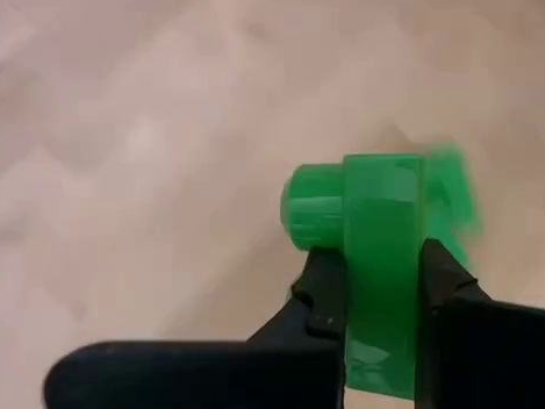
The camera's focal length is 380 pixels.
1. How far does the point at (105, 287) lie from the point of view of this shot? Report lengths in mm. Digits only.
253
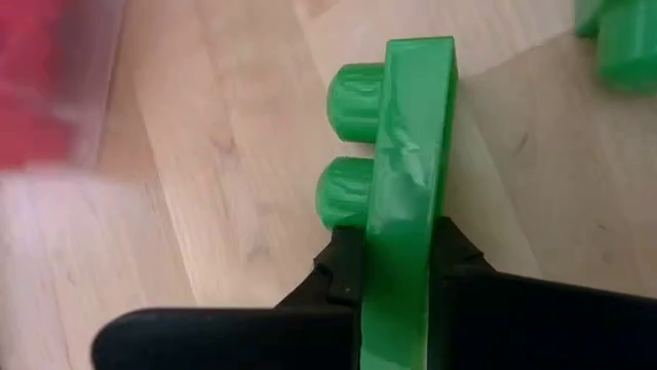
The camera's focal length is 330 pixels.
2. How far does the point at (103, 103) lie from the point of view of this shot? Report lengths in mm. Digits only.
149
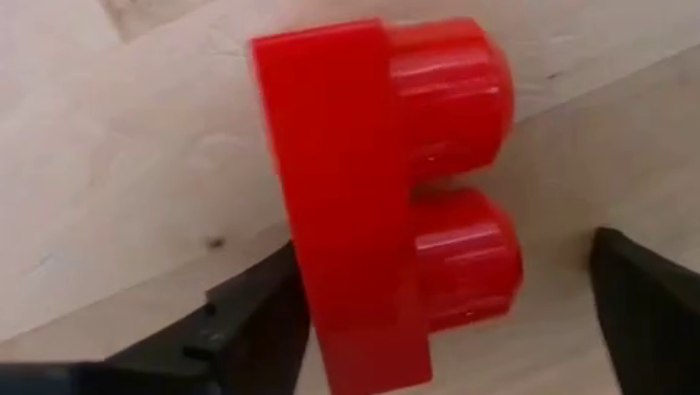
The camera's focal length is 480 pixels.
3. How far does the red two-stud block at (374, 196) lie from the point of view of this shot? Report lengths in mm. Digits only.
64
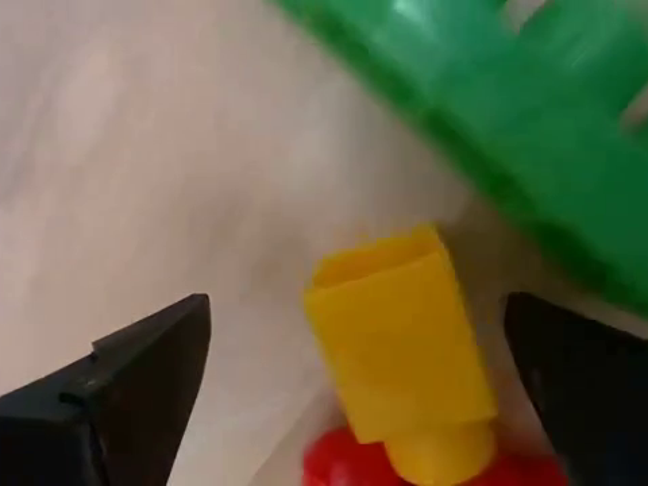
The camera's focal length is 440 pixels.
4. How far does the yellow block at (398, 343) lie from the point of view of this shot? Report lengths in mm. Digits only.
97
